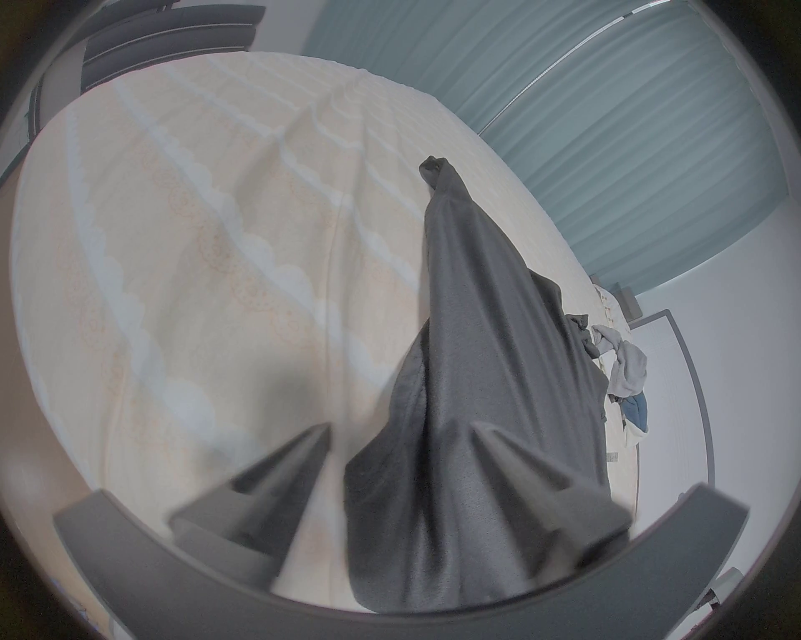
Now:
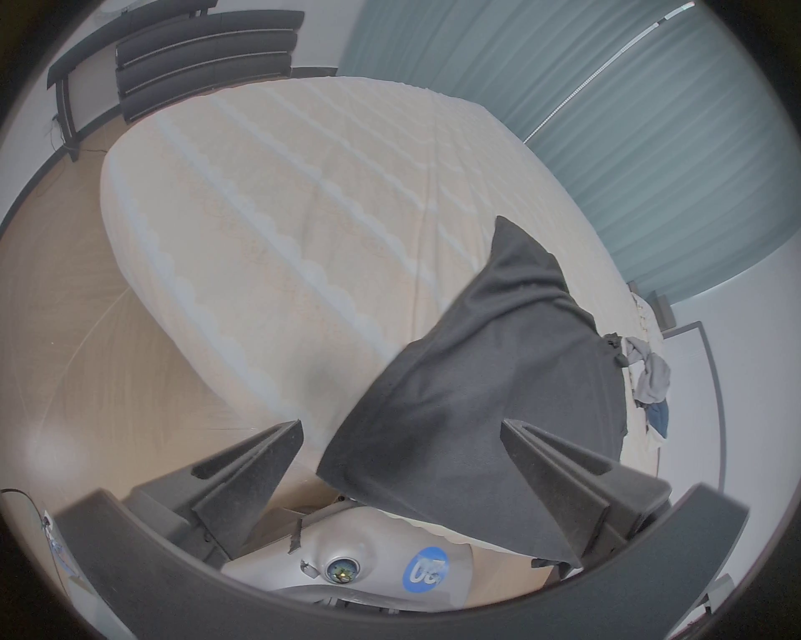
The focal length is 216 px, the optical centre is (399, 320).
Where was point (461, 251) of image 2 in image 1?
[313, 182]
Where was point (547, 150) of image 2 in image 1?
[503, 143]
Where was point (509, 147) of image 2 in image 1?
[452, 126]
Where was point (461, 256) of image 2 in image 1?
[310, 188]
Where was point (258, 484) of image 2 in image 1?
on the gripper
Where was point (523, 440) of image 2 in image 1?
on the gripper
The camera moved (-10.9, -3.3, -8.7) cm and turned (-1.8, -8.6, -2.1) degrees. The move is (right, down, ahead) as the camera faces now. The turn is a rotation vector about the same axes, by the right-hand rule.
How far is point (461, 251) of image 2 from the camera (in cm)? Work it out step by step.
Same point in image 1: (313, 182)
Lens distortion: too large to triangulate
Depth ≈ 23.1 cm
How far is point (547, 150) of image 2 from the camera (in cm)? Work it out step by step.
Same point in image 1: (503, 143)
Lens distortion: too large to triangulate
Depth ≈ 97.2 cm
